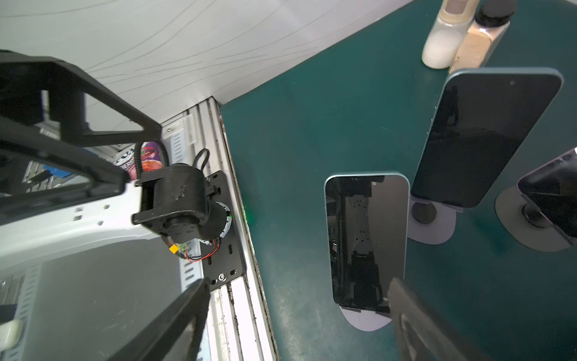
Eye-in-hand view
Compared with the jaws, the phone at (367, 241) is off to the right.
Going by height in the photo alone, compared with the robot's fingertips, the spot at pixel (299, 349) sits lower.
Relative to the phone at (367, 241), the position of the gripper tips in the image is lower.
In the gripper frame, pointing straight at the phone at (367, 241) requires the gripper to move down.
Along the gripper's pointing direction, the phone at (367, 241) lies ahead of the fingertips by 0.082 m.
